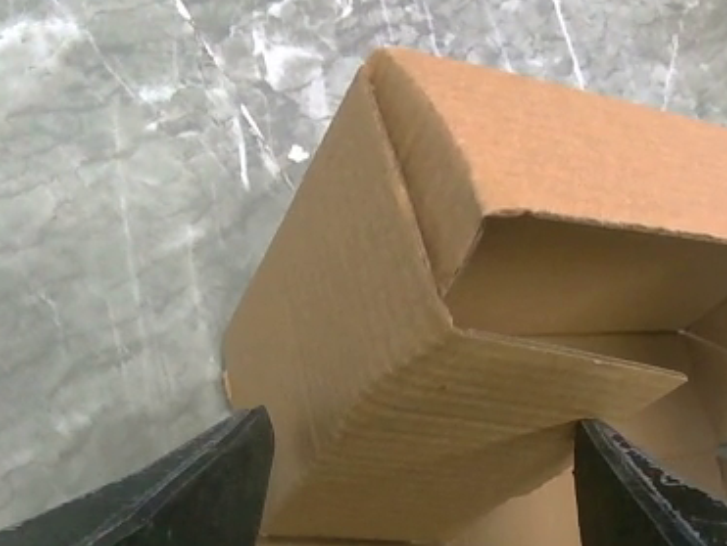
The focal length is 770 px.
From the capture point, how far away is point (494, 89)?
135mm

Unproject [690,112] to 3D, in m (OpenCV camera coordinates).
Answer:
(0.158, -0.078, 0.362)

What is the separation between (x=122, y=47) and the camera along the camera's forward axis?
0.231 meters

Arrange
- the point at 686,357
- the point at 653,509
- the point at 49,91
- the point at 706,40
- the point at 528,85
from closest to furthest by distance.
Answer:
the point at 653,509
the point at 528,85
the point at 49,91
the point at 686,357
the point at 706,40

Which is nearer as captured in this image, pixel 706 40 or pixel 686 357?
pixel 686 357

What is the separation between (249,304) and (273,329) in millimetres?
17

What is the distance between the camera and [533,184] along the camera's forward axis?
4.57 inches

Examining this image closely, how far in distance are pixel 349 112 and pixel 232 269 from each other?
0.283ft

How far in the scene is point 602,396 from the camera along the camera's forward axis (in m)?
0.135

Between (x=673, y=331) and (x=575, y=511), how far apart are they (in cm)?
8.2

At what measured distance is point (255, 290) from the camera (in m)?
0.178

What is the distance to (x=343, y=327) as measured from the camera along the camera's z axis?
0.446ft

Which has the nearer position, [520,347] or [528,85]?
[520,347]

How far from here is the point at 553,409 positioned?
136 mm

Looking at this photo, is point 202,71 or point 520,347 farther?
point 202,71

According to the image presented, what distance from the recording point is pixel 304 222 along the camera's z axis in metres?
0.154

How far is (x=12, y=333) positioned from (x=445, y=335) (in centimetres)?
11.5

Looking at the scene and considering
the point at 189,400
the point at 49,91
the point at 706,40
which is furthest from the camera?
the point at 706,40

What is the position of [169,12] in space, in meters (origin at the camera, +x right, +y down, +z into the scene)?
(-0.057, -0.077, 0.244)

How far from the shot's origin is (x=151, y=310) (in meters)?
0.198

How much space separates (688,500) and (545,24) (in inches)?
11.09

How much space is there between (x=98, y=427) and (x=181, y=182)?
0.237ft

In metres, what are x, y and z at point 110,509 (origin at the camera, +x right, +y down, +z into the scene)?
(-0.031, 0.029, 0.096)
